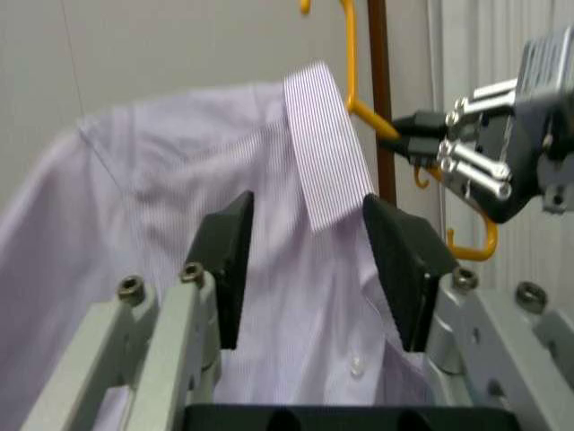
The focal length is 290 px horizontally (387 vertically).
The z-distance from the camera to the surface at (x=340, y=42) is 0.882 m.
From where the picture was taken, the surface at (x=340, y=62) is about 0.885 m away.
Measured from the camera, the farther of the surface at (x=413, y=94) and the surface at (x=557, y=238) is the surface at (x=413, y=94).
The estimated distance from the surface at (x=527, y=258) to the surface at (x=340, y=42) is 0.799 m.
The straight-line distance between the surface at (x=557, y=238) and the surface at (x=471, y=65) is 0.476 m.
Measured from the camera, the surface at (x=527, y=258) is 0.936 m away.
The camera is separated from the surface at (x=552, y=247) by 0.881 m.
